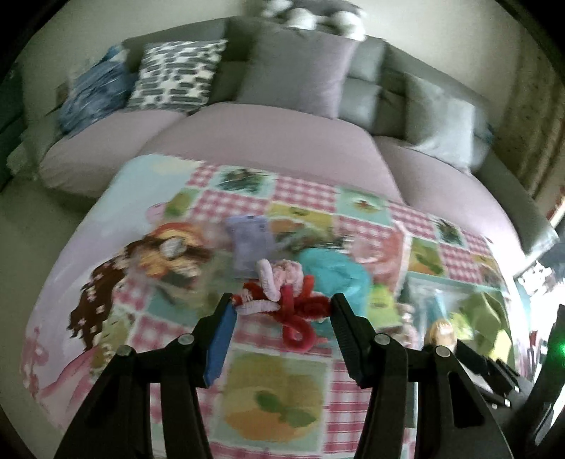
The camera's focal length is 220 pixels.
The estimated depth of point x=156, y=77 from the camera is 60.1 centimeters.
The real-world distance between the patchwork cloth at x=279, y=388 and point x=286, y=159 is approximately 46.5 centimeters.
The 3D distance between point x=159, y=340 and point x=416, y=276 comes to 37.2 centimeters.
